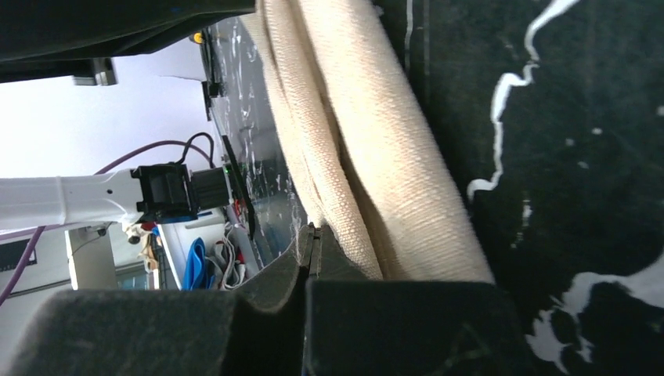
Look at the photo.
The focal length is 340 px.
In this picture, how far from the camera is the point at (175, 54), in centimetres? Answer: Looks like 64.5 cm.
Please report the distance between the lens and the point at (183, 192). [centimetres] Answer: About 48.6 cm.
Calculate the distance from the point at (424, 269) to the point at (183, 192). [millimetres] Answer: Roughly 464 mm.
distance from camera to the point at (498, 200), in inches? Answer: Close to 3.0 in.
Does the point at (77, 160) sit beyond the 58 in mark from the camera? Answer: no
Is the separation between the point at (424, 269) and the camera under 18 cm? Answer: yes
